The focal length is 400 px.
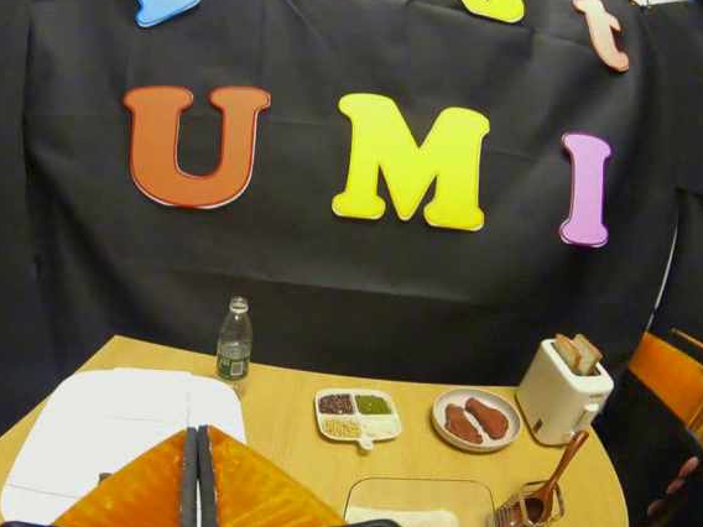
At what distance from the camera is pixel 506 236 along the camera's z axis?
2.806ft

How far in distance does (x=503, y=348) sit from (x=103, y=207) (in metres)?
1.021

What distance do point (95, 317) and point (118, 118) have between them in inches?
21.60

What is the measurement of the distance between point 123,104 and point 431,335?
0.900 meters

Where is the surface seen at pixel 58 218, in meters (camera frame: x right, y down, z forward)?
(-0.648, -0.120, 0.707)

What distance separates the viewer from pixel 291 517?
0.082m

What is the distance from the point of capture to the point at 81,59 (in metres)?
0.604

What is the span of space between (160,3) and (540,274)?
1099mm

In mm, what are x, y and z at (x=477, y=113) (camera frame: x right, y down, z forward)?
(296, -349, 774)

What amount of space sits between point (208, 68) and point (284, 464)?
2.715 feet

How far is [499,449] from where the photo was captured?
0.602 metres

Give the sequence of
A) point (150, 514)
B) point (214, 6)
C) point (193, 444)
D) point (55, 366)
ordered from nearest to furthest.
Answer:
point (150, 514), point (193, 444), point (214, 6), point (55, 366)

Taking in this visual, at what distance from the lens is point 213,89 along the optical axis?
69.5 centimetres

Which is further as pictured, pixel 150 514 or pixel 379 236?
pixel 379 236

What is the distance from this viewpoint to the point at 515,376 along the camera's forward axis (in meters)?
0.967

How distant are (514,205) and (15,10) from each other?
1223mm

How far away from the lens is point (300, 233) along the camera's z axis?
80.3 cm

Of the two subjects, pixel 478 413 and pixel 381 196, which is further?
pixel 381 196

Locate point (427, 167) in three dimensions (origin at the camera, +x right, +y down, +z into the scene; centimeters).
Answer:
(16.8, -21.8, 79.6)

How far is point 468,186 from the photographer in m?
0.817

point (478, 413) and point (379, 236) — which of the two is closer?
point (478, 413)

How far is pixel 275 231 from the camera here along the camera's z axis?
0.796 meters

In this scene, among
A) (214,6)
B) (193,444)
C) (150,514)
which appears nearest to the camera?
(150,514)
